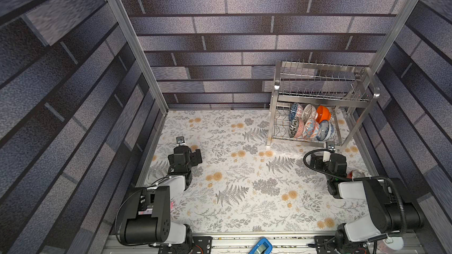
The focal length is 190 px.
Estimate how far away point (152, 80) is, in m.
1.06
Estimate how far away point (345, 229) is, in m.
0.66
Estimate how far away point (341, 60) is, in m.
1.02
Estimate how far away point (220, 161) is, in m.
1.00
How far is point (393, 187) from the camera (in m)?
0.53
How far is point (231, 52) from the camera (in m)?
0.99
